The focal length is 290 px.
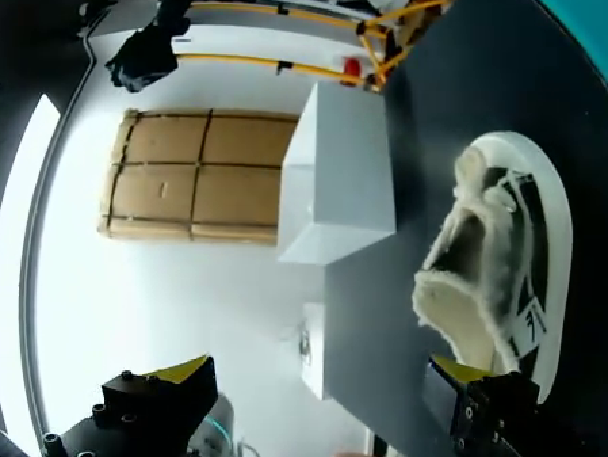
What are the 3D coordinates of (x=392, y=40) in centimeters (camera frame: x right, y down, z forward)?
(66.0, -152.0, 184.1)

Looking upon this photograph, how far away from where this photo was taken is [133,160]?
4.875ft

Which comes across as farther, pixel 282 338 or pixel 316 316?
pixel 282 338

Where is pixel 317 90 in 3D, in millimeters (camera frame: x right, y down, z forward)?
(22, -261, 494)

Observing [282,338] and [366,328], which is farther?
[282,338]

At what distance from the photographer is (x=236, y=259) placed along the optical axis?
159.3 cm

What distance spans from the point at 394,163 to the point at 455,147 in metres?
0.16

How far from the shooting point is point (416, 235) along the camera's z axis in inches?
15.61

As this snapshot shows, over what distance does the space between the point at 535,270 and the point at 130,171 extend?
1824 mm

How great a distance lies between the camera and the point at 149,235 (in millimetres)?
1437

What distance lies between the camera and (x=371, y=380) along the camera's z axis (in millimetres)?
462

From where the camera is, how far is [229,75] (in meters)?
1.83

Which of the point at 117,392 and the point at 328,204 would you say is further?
the point at 328,204

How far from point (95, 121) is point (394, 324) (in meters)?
2.30

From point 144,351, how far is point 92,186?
3.666ft

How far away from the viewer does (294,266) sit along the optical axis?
5.385 feet

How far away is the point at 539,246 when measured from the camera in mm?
157
